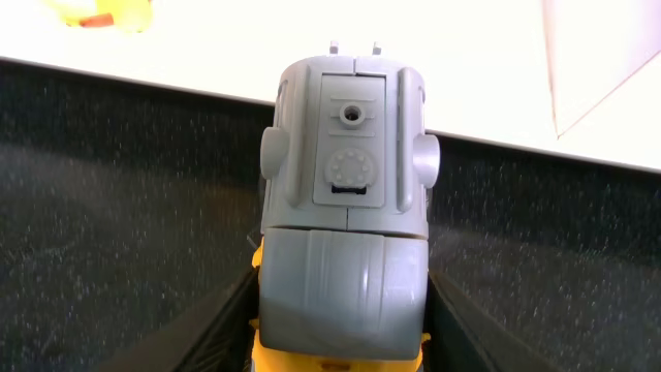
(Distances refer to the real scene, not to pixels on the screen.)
1. What's the as-the-crow-flies distance from pixel [108, 205] to pixel [366, 205]? Round it.
0.26 m
2. Need depth of pixel [583, 26] from the camera. Round it.
0.18 m
3. What's the depth of pixel [108, 205] in this frame? Round it.
0.26 m
